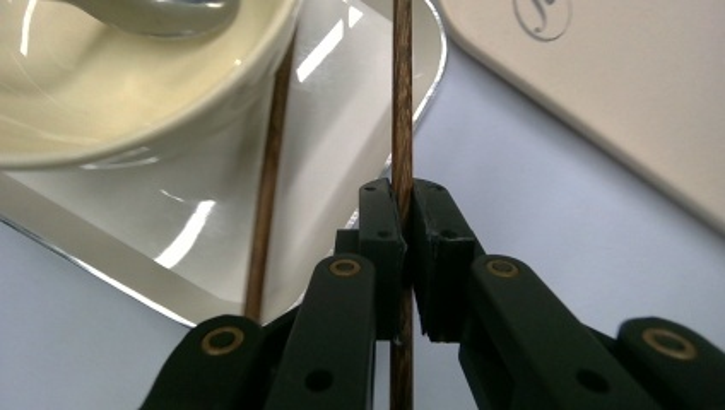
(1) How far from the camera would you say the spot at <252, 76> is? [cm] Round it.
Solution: About 9 cm.
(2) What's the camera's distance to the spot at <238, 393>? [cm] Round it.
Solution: About 5 cm.
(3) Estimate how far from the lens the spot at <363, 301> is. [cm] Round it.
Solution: About 6 cm.
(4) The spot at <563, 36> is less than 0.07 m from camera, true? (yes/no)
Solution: No.
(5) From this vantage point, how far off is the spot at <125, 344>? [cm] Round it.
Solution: About 14 cm.
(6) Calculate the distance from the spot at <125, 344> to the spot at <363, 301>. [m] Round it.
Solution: About 0.12 m.
